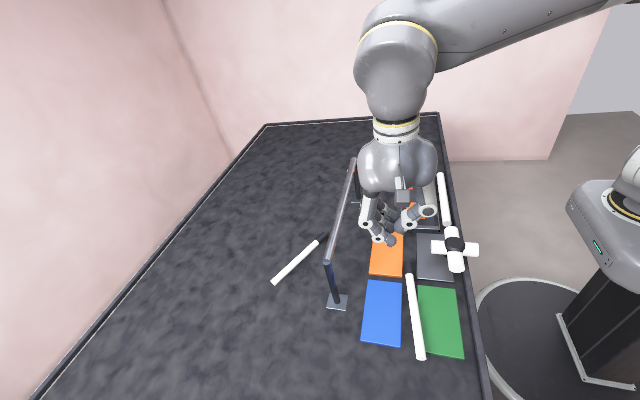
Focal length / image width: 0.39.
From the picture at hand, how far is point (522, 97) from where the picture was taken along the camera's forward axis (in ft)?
6.38

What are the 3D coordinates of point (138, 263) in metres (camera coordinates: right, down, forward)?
(-1.341, 0.469, 1.972)

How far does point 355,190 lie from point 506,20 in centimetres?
82.4

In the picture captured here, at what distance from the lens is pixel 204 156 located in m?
2.60

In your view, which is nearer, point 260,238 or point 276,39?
point 260,238

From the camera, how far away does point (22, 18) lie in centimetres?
134.9

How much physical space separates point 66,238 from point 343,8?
89.43 inches

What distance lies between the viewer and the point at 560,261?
1.52 m

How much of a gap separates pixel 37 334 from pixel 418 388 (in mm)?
1952

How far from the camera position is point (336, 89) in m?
2.23

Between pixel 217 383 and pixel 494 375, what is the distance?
964 millimetres

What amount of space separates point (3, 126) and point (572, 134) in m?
3.96

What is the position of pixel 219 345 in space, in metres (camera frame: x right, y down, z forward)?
(-0.280, 0.405, 0.743)

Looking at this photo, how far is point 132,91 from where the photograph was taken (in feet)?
6.23

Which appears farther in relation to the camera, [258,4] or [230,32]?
[230,32]

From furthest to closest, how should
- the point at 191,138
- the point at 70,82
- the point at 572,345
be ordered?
the point at 191,138 → the point at 70,82 → the point at 572,345

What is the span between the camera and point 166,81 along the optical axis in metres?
2.17

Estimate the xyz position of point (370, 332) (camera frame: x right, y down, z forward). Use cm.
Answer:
(13.0, 34.1, 68.7)

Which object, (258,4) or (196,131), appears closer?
(258,4)

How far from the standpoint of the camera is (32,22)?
4.543ft

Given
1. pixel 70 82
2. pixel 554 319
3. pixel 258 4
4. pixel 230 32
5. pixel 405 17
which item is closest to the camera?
pixel 405 17

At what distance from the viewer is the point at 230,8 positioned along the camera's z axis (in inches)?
79.55

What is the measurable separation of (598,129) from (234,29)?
324.8cm
